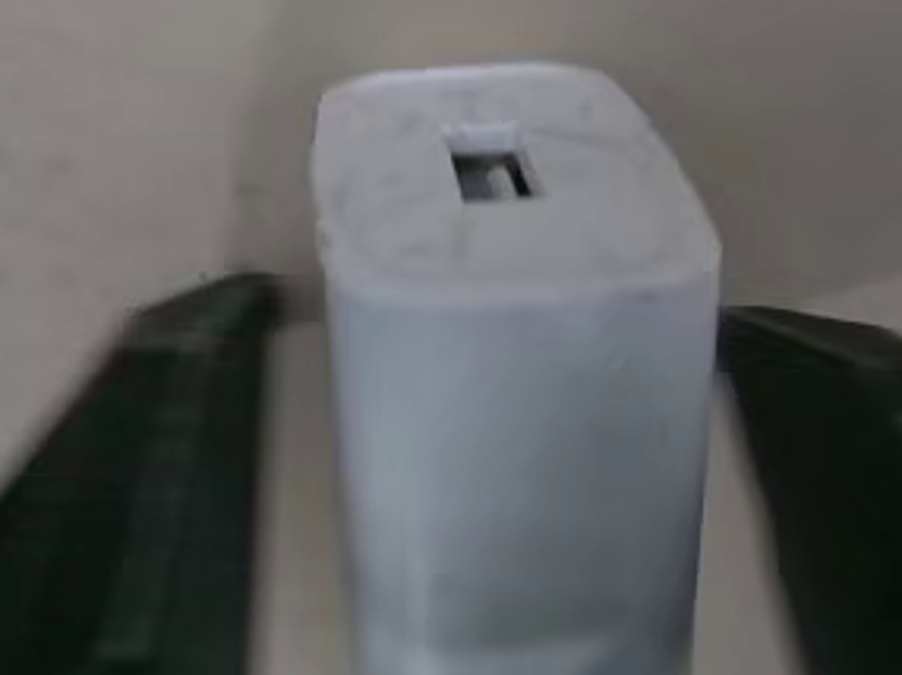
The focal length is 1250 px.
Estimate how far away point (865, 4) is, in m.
0.102
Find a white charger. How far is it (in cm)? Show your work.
Pixel: (521, 250)
Edges: (345, 491), (706, 457)
Span in pixels = √((706 − 345)² + (491 − 457)²) = 363 px
Real span ≈ 2.5 cm
Depth = focal length × real span / span in pixels = 1250 × 2.5 / 363 = 8.6 cm
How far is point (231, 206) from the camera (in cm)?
10.5
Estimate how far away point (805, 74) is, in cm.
10.4
